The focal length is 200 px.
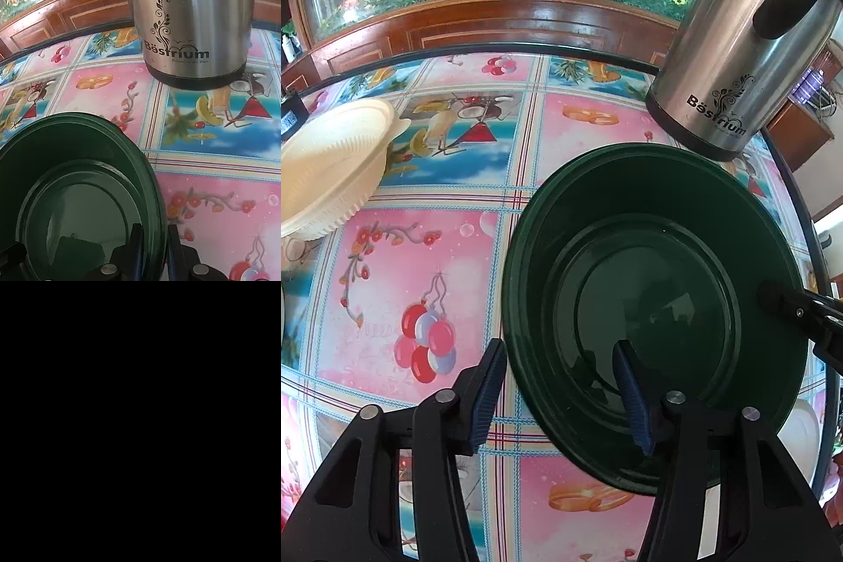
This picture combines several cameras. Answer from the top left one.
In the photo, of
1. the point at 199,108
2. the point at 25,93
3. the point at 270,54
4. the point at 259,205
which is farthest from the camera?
the point at 25,93

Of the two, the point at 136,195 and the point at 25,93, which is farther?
the point at 25,93

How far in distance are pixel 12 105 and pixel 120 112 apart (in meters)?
0.20

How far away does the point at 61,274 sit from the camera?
13.8 centimetres

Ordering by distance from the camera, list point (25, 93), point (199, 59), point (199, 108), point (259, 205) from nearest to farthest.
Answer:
point (259, 205) → point (199, 59) → point (199, 108) → point (25, 93)

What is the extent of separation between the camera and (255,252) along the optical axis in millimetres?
115

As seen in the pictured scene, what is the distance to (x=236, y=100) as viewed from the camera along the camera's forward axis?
18.6 centimetres

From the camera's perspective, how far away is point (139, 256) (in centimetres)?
8.2

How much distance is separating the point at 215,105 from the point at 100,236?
0.16m

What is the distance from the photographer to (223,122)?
0.18 metres

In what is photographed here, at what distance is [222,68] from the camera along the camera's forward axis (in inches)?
6.98

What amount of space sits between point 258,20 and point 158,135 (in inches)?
10.48

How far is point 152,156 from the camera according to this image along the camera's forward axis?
17.6cm

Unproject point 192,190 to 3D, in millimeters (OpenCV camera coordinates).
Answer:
(40, 38, 152)

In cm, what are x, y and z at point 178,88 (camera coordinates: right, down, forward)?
(3.9, -5.6, 20.9)

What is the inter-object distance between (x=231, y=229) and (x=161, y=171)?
73 mm

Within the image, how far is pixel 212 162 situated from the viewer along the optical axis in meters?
0.16

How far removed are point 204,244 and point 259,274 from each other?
0.05 m

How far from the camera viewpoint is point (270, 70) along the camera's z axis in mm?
198

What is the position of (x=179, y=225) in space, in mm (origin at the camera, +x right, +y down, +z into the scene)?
(29, 63, 141)

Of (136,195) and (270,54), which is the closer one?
(136,195)

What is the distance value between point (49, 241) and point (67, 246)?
0.85 inches

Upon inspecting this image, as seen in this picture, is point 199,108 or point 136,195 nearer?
point 136,195
